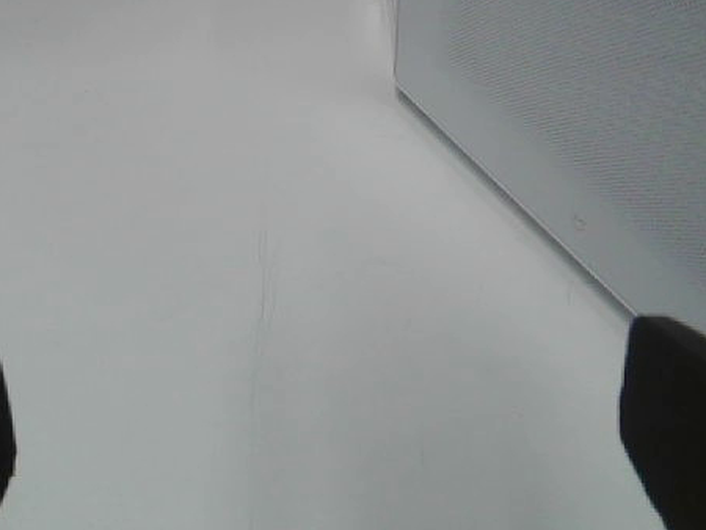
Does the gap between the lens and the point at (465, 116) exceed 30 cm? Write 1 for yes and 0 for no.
1

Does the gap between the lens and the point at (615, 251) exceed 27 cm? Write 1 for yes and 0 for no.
1

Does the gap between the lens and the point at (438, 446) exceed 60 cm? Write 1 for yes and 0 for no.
0

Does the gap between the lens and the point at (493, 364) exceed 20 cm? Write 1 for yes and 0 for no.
1

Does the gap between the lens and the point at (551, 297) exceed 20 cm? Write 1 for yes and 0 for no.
1

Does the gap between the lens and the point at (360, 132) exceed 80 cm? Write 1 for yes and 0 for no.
0

